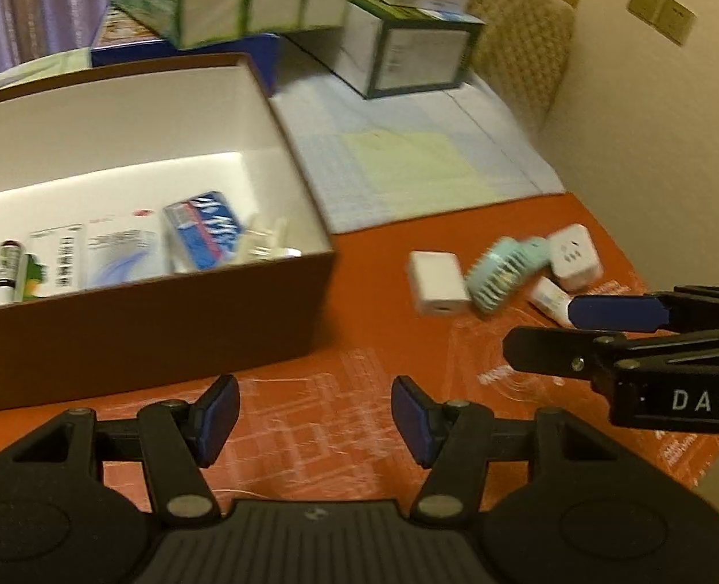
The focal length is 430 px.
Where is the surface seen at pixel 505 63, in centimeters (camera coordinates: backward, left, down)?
(-75.7, -31.1, -46.3)

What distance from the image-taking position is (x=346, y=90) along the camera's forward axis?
0.52 metres

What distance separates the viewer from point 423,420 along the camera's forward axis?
0.336 feet

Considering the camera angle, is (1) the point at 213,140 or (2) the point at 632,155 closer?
(1) the point at 213,140

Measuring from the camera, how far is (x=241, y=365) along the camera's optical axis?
27.0 centimetres

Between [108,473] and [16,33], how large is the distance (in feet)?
4.57

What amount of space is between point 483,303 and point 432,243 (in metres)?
0.09

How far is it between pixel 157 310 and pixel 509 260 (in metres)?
0.25

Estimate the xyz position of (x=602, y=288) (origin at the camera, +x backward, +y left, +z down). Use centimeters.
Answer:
(-41.0, -26.3, -0.3)

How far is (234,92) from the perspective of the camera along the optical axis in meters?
0.34

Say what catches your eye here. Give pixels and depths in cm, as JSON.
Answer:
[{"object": "blue packet", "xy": [206, 228], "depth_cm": 29.8}, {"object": "brown box", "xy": [109, 340], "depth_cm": 19.1}, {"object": "small dark bottle", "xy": [8, 265], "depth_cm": 24.6}]

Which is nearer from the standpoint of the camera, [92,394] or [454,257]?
[92,394]

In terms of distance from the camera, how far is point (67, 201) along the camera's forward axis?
0.32 metres

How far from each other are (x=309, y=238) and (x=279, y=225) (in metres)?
0.05

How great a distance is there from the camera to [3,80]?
39.7cm

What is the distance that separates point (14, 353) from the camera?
0.17 meters

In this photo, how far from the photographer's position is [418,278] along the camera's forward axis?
33.2 cm

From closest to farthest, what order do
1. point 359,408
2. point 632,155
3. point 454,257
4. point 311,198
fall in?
point 311,198 → point 359,408 → point 454,257 → point 632,155
